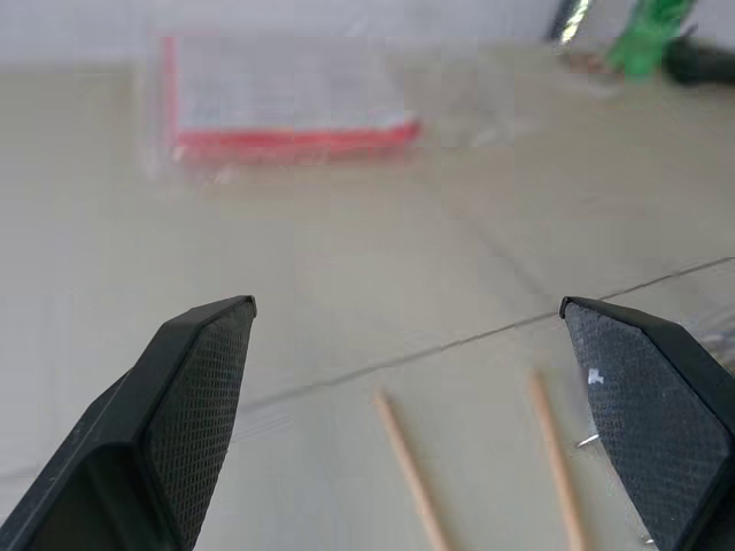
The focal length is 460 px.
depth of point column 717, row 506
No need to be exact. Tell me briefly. The z-distance from the camera to point column 717, row 506 is 60 mm.
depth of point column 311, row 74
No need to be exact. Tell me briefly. The z-distance from the camera to point column 311, row 74 is 425 mm.
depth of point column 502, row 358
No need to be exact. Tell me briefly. The z-distance from the camera to point column 502, row 358 is 287 mm.
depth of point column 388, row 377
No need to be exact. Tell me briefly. The z-distance from the camera to point column 388, row 377 is 267 mm.
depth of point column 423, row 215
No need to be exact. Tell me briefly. The z-distance from the camera to point column 423, row 215 is 360 mm.
